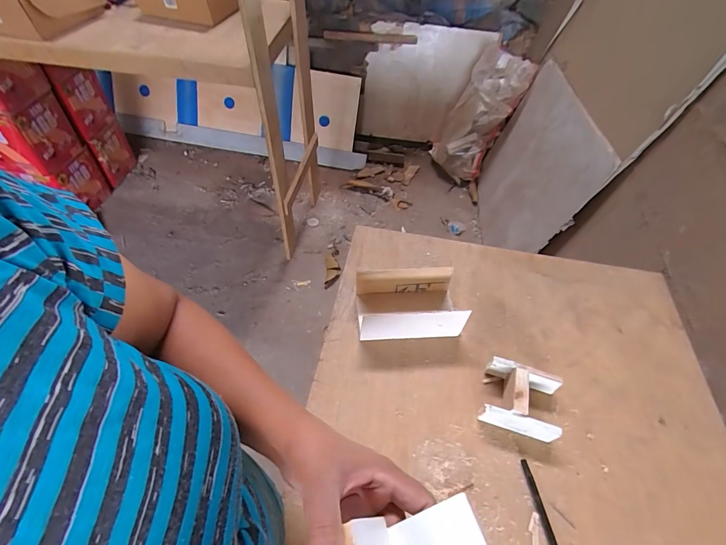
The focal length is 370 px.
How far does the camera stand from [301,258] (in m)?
1.617

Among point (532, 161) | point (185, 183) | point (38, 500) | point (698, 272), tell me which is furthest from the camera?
point (185, 183)

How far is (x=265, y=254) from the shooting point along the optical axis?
1.607 metres

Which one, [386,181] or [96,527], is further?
[386,181]

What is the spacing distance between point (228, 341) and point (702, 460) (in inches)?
22.16

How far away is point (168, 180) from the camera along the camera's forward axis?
1820 mm

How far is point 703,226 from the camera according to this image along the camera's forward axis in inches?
29.91

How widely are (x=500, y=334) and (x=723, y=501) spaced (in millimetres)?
289

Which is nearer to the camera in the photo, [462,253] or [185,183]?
[462,253]

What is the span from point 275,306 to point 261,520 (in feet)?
3.912

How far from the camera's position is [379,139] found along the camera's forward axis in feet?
6.899

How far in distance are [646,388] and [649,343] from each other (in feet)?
0.259

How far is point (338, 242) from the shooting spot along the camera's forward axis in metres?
1.675

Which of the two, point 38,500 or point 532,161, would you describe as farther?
point 532,161

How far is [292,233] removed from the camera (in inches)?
59.40

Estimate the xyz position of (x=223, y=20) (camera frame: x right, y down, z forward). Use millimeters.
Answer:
(-404, -728, 1063)

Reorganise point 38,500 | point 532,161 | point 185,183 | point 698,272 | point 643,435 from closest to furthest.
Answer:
point 38,500
point 643,435
point 698,272
point 532,161
point 185,183

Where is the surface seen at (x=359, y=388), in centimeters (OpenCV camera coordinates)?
(-0.5, 15.0, 47.4)

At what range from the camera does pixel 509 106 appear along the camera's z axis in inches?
66.66

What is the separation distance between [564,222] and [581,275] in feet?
2.306

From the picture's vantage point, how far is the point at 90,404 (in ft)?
0.620

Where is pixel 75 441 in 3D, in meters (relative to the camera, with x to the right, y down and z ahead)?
(-0.137, 0.081, 0.175)

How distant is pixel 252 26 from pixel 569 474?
1054 millimetres
